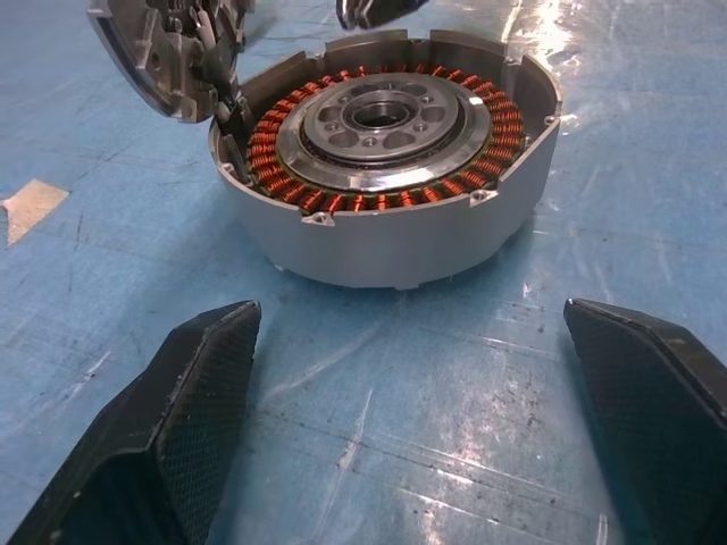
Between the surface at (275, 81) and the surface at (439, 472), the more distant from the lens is the surface at (275, 81).
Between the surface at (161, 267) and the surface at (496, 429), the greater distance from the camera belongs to the surface at (161, 267).
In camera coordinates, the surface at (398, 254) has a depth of 3.9 inches.
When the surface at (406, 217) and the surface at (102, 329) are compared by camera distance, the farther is the surface at (102, 329).
